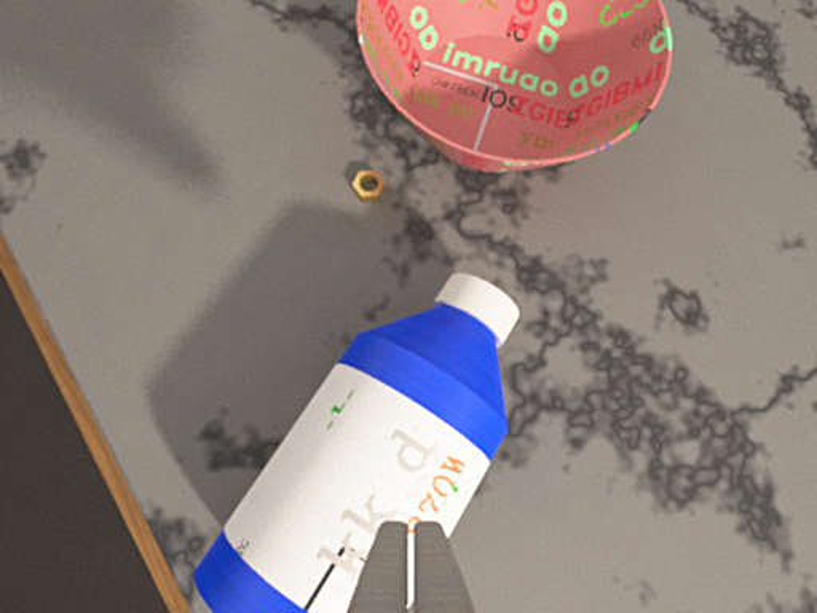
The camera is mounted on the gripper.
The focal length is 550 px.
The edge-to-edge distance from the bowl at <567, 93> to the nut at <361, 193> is 26 mm.
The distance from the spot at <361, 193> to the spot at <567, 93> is 115 mm.
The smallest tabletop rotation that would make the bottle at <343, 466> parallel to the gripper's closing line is 58°.
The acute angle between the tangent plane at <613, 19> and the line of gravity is 27°.
